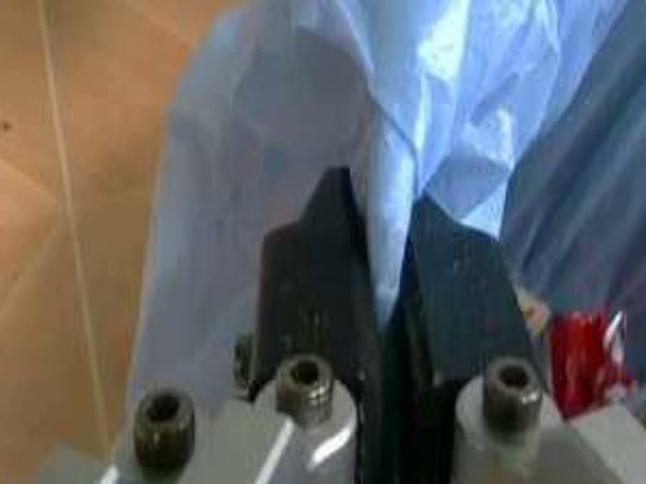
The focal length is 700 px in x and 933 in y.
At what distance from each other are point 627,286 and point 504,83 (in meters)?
0.157

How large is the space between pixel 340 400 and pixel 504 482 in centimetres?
2.2

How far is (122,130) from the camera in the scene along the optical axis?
493 mm

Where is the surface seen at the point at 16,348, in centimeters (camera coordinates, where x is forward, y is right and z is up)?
(41.9, -18.6, -4.8)

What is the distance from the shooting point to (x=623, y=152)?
0.739 feet

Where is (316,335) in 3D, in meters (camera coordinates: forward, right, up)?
(0.098, -0.001, -0.010)

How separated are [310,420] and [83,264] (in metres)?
0.391

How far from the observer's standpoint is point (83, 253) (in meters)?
0.452

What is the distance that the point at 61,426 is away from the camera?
41.1 centimetres

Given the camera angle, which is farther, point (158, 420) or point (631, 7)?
point (631, 7)

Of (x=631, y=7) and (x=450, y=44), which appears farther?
(x=631, y=7)

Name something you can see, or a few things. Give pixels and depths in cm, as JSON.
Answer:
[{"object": "blue liner", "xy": [491, 100], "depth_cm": 12.8}, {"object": "red can", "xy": [586, 355], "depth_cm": 26.7}]

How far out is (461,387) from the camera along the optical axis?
9.3 cm

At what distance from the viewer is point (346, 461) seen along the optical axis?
9.1 cm

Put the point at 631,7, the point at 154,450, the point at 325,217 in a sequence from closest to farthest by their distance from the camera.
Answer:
the point at 154,450, the point at 325,217, the point at 631,7

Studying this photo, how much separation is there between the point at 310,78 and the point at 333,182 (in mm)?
15

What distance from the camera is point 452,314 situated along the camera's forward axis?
100 mm

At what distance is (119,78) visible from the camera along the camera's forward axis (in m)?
0.508
